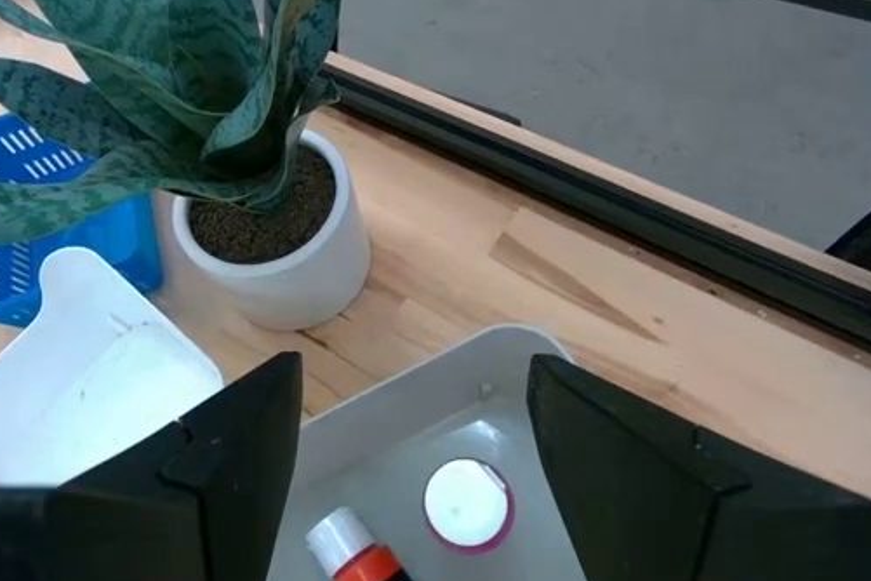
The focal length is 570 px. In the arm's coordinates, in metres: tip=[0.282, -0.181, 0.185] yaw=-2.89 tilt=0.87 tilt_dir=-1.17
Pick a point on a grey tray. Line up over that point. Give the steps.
Grey tray: at (503, 373)
Spot straight below the gripper: (444, 467)
Error right in the image ≈ 0.027 m
Error up in the image ≈ 0.054 m
Image right, in the arm's axes = (cos(yaw), sin(yaw)) = (cos(-2.89), sin(-2.89)) = (-0.969, -0.249)
Image up, in the arm's axes = (-sin(yaw), cos(yaw)) = (0.249, -0.969)
Move = error right · image right + error up · image up = 0.027 · (-0.969, -0.249) + 0.054 · (0.249, -0.969) = (-0.013, -0.059) m
Target = tip + move = (0.282, -0.181) + (-0.013, -0.059) = (0.269, -0.240) m
Distance to move = √((-0.013)² + (-0.059)²) = 0.060 m
Lined up before moving (within 0.02 m)? 0.060 ≥ 0.02, so no
